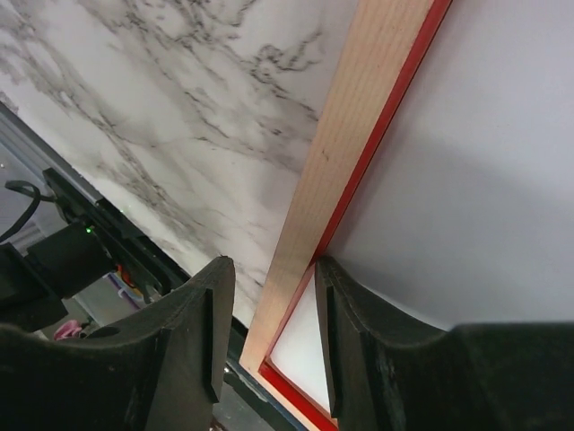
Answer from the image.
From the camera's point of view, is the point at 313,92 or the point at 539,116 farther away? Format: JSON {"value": "point at 313,92"}
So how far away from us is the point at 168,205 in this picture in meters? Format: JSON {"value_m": 0.239}
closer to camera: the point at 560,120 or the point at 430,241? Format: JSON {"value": "point at 560,120"}
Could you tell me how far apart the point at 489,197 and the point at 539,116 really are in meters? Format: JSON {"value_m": 0.025}
